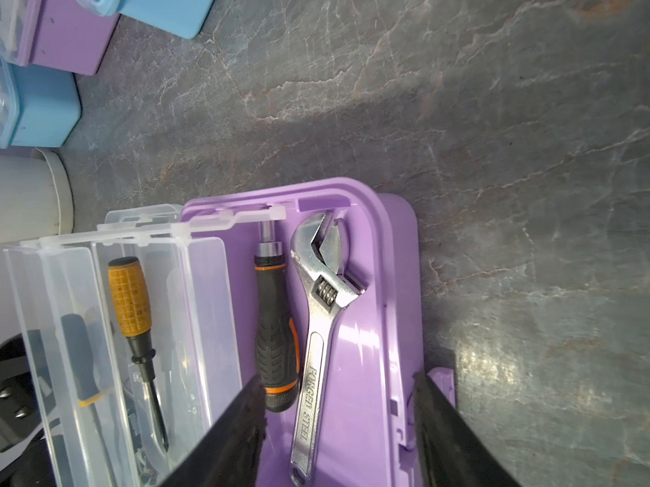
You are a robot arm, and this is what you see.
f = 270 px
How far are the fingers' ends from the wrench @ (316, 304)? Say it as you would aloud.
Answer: Ten centimetres.
